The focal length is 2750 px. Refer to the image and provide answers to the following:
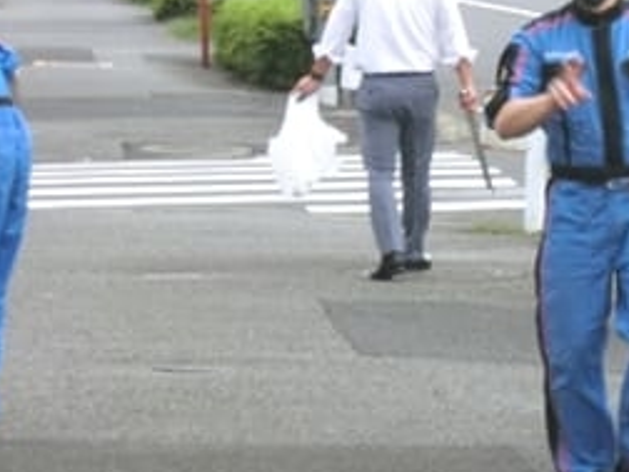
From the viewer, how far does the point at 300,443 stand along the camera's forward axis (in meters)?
8.99

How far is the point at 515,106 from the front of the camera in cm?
749

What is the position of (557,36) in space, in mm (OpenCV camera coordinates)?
(678, -556, 7638)

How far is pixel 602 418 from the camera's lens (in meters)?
7.79

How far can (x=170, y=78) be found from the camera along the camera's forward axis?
105ft

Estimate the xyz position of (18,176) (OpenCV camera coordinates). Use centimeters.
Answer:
(-98, -20, 917)

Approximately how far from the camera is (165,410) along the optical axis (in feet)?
31.5

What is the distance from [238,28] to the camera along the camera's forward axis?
30183 millimetres

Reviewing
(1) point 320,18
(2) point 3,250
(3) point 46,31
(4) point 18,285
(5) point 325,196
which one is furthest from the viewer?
(3) point 46,31

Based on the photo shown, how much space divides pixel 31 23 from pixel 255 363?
123ft

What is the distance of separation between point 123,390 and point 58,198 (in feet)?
29.0

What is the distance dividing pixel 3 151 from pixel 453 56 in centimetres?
457

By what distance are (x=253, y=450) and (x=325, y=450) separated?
0.76 feet

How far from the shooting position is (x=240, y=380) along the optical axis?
10.3 metres

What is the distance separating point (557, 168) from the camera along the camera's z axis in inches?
300

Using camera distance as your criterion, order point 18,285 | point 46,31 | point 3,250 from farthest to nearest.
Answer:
point 46,31 → point 18,285 → point 3,250

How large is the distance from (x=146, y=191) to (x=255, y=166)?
224 centimetres

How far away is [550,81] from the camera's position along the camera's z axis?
751cm

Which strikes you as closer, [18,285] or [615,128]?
[615,128]

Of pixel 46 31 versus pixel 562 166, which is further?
pixel 46 31

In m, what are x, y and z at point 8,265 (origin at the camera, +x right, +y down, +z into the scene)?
(-1.03, 0.10, 9.27)

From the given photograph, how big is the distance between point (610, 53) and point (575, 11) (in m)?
0.16
